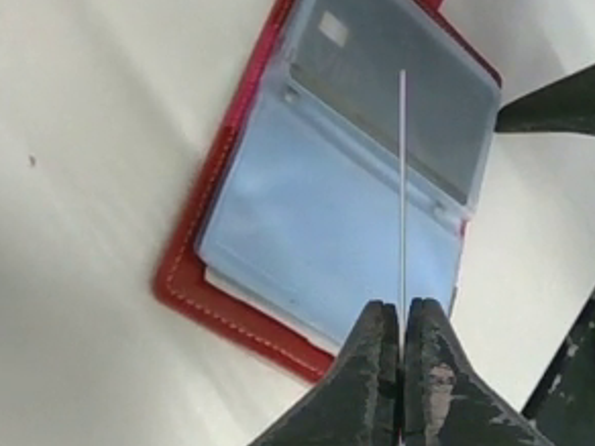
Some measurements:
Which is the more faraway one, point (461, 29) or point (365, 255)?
point (461, 29)

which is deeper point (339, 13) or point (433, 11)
point (433, 11)

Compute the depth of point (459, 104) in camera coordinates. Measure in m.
0.328 m

